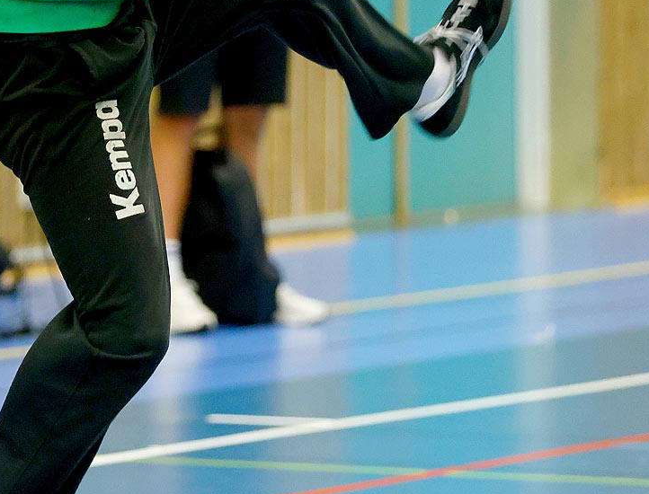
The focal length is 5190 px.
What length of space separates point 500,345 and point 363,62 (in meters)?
6.85

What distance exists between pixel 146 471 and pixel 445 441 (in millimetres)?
967

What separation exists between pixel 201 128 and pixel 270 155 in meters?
2.39

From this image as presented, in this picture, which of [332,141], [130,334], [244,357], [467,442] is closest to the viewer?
[130,334]

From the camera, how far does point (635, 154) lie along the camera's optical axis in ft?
78.5

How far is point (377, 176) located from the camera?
888 inches

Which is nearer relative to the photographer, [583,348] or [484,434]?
[484,434]

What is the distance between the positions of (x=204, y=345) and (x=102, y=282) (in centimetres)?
796

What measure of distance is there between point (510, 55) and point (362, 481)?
11766 mm

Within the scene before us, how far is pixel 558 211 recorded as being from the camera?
77.2ft

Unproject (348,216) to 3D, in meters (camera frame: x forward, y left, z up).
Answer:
(22.02, -0.10, 0.13)

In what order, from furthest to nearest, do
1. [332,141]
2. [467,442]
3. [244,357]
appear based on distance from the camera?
[332,141] > [244,357] > [467,442]

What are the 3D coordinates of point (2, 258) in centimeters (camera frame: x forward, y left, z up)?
(1787, 111, -4)

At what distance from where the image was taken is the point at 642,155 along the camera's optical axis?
78.7 feet

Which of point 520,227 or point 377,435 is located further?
point 520,227

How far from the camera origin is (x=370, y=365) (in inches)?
609

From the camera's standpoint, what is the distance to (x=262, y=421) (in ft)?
44.8

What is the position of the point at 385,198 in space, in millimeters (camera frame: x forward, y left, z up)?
(22687, -265, 210)

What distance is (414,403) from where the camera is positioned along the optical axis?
14152 mm

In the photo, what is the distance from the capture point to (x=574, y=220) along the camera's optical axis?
22.7m

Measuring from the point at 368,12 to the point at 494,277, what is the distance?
992cm

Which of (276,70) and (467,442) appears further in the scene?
(276,70)

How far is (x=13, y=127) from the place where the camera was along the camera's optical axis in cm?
848
